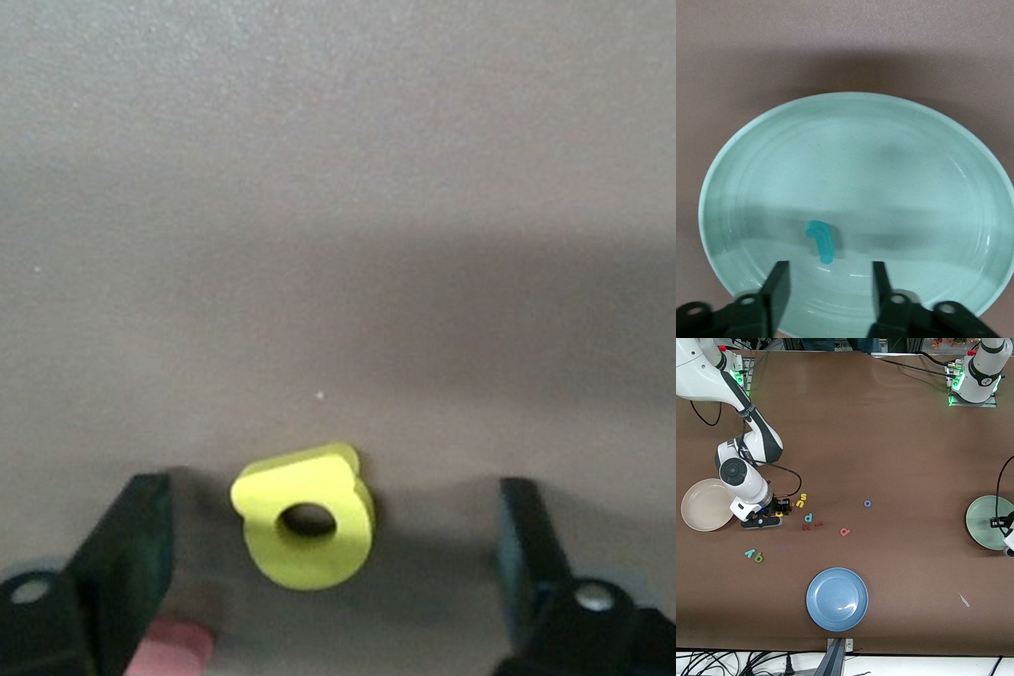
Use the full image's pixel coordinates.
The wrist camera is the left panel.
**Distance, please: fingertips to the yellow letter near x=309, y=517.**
1.0cm

